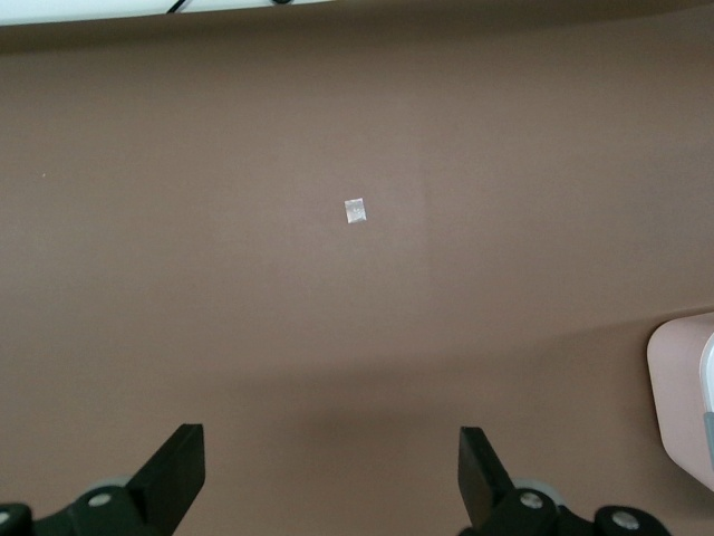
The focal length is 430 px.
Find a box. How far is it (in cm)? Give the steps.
Position in the image: (678, 390)
Edge pixels: (679, 318), (679, 466)
Size in pixels = 466 − 318 = 148 px
True size ≈ 17.1 cm
Distance from the camera = focal length × true size / size in pixels = 430 × 17.1 / 148 = 49.7 cm
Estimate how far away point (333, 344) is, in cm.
53.0
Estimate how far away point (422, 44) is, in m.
0.511
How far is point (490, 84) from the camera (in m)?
0.512
